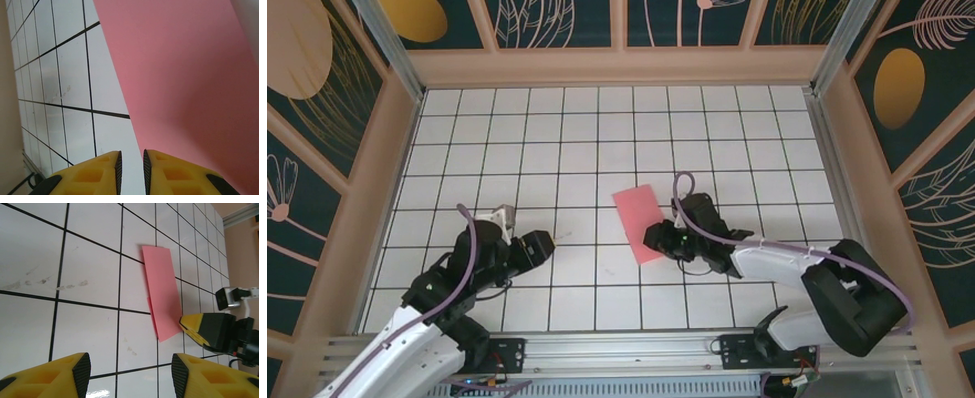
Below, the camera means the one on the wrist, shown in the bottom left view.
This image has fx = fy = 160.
[request] How much left-right adjustment before the fingers are lined up with the paper seen at (x=163, y=292)?
[a] 2.9 inches right
[b] 2.9 inches left
[reply] a
[request] gripper pushed 4 inches where it points... still short of the paper seen at (x=163, y=292)?
[a] Yes
[b] No
[reply] a
